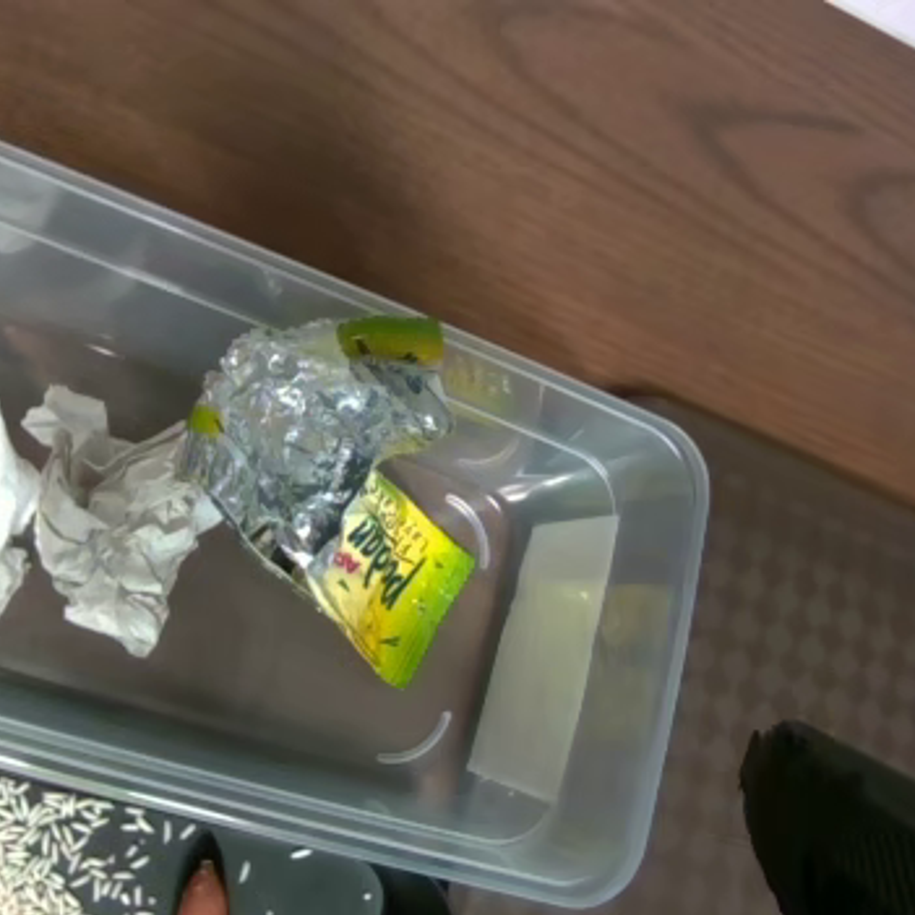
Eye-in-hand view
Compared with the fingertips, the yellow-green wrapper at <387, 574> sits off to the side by 0.7 inches to the right.
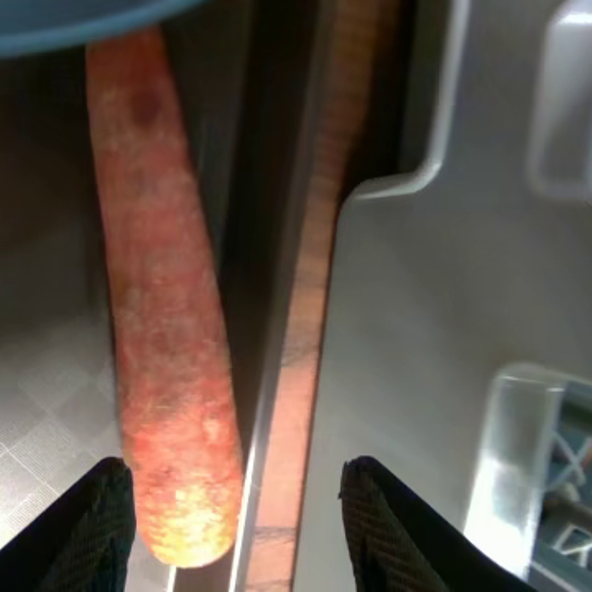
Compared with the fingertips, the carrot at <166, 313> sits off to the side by 0.5 inches to the left.
